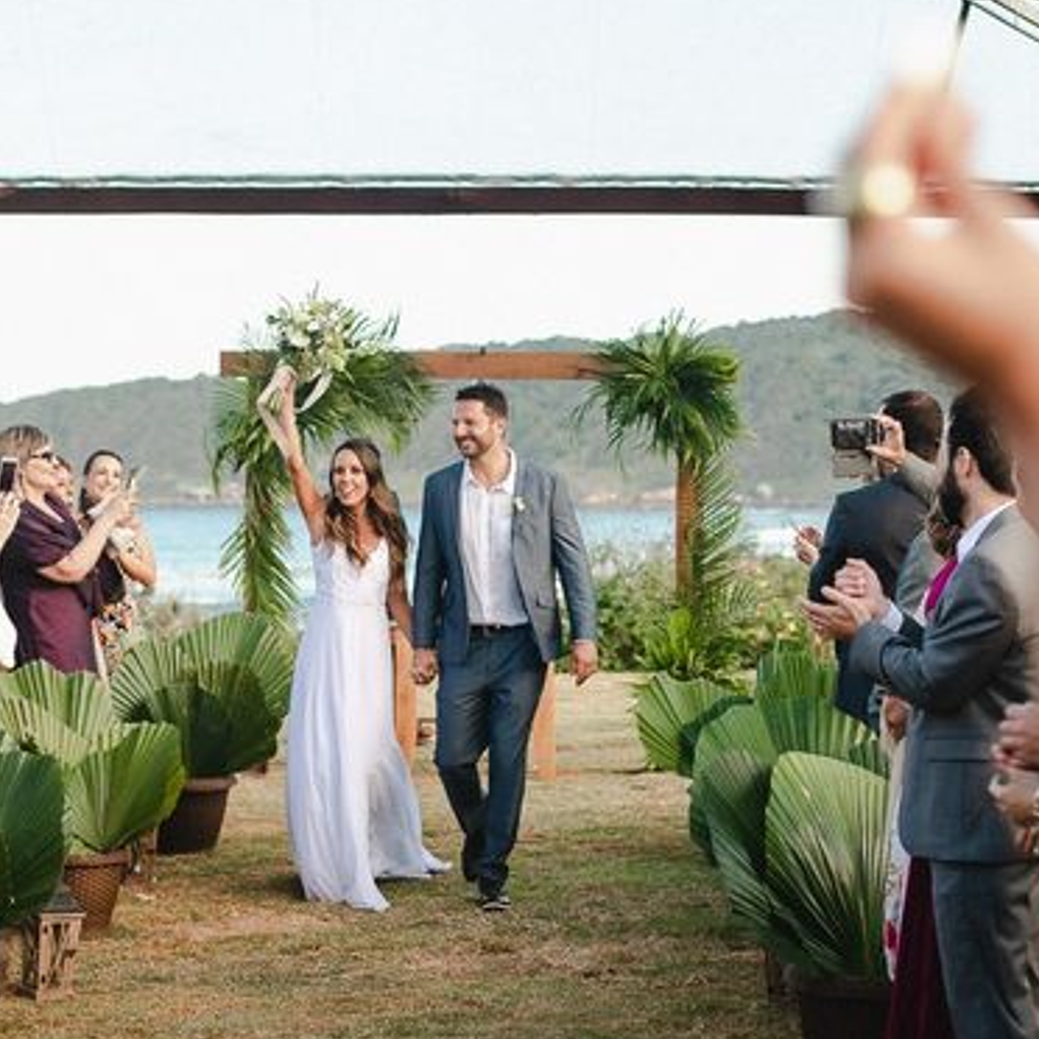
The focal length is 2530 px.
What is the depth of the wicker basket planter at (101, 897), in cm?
977.3
